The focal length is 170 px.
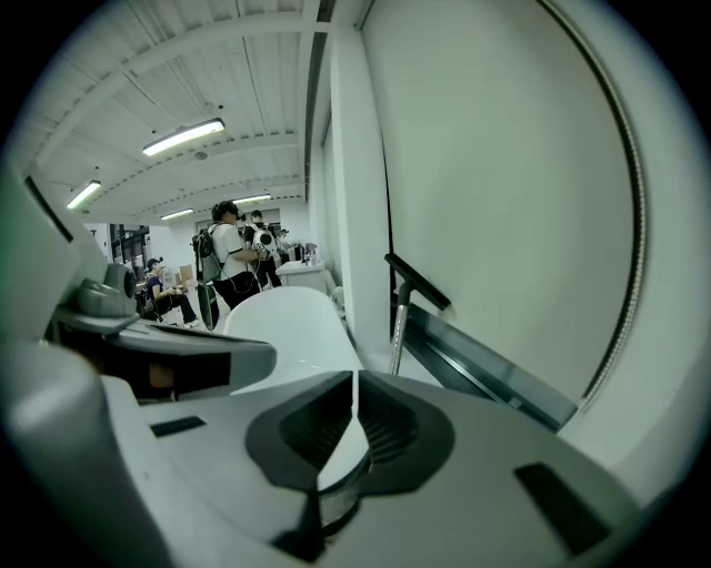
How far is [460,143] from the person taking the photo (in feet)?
1.012

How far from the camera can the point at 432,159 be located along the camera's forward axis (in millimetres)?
416

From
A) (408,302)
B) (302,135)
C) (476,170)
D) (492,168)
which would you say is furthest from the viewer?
(302,135)

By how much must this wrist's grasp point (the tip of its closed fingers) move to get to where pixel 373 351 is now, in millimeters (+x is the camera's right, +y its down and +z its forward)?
(103, 310, 776)

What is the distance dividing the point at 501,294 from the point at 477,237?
0.481 feet

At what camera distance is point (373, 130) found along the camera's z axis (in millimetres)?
638

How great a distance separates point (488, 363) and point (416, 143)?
91.5cm

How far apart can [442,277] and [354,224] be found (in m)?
0.440

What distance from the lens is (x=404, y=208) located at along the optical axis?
0.623 m

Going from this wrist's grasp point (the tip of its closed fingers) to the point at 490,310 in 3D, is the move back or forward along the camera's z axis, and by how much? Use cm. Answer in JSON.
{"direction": "forward", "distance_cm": 23.2}

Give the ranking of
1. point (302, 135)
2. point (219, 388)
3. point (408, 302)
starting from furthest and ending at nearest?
point (302, 135), point (408, 302), point (219, 388)

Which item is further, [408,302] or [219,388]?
[408,302]

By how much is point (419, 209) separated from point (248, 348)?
0.619m

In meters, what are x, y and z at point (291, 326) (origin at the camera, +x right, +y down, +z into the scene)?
(-0.467, 0.297, 1.140)

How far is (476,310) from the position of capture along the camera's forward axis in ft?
1.251

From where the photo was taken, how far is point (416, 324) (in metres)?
1.029

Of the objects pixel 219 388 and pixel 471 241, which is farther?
pixel 471 241

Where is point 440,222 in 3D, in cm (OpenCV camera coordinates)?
(25.5, -19.2, 45.9)

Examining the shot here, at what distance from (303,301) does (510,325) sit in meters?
1.198

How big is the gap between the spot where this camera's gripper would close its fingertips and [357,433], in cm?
45.3

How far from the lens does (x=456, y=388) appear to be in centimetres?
53.6

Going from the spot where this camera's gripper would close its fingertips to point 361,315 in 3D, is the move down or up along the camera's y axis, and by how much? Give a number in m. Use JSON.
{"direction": "down", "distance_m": 0.099}

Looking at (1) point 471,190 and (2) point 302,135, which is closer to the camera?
(1) point 471,190

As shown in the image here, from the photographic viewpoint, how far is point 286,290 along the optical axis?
1300 mm

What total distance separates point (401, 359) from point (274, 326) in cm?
87.6

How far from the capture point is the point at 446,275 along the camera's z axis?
47.8cm

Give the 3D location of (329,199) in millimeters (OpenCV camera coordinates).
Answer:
(-373, -1195, 2137)
